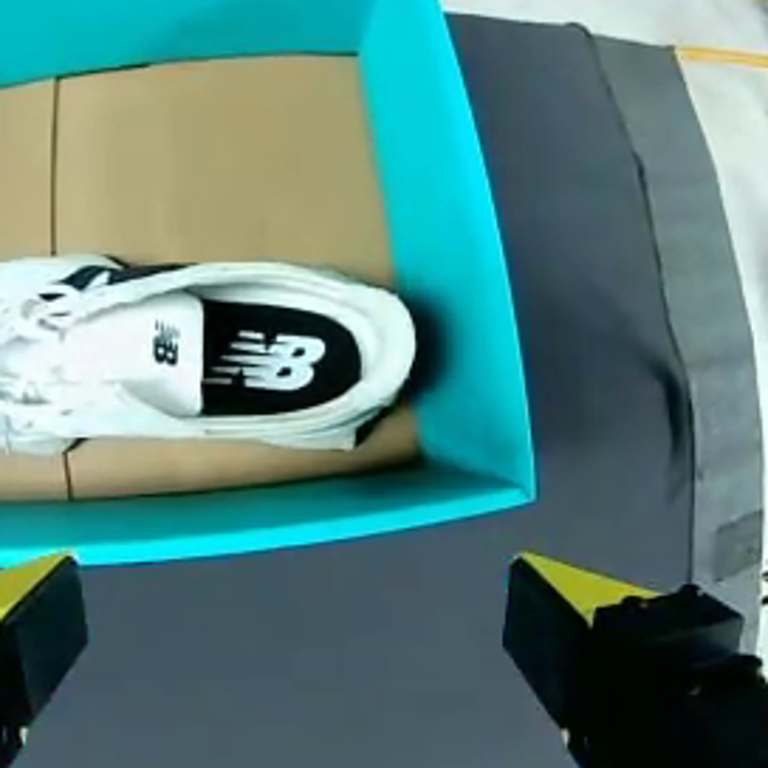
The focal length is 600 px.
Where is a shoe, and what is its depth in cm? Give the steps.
Position in the image: (24, 357)
Edges: (146, 266), (146, 436)
Span in the image = 436 - 266 = 170 px
Physical span: about 7.4 cm
Depth = focal length * physical span / span in the image = 600 * 7.4 / 170 = 26.1 cm
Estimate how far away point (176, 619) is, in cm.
32.9
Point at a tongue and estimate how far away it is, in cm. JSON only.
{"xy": [145, 345], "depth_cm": 25.6}
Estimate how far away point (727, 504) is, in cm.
37.3
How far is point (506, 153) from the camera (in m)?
0.39
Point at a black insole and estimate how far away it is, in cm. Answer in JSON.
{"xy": [275, 360], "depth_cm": 30.2}
